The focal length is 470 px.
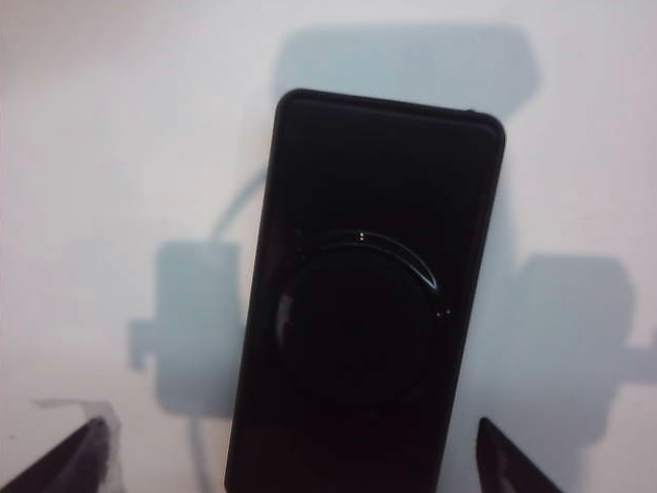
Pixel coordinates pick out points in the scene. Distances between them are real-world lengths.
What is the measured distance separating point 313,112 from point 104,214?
0.089 metres

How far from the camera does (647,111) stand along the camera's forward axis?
0.148 metres

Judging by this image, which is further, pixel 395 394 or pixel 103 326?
pixel 103 326

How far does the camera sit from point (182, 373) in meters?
0.180

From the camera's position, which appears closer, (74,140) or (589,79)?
(589,79)

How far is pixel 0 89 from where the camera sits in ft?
0.579

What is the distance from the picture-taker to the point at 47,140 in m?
0.176

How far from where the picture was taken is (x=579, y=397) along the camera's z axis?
0.162m

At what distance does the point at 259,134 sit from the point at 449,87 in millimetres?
66

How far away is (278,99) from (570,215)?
0.344 feet

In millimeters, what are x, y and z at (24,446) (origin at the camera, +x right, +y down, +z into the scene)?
(-123, 81, 193)

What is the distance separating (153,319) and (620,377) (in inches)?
6.53

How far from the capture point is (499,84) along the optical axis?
153 millimetres

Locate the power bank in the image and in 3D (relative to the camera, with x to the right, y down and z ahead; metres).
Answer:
(370, 287), at (0.013, 0.013, 0.147)

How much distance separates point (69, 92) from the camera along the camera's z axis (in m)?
0.173

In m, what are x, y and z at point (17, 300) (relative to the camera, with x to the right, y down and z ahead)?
(-0.120, 0.021, 0.185)

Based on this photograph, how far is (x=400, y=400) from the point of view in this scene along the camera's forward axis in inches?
6.06
